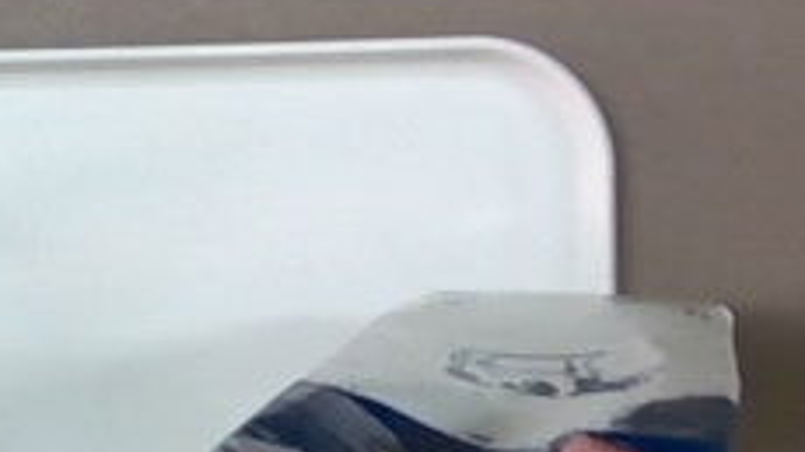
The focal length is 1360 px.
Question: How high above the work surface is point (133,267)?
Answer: about 0 millimeters

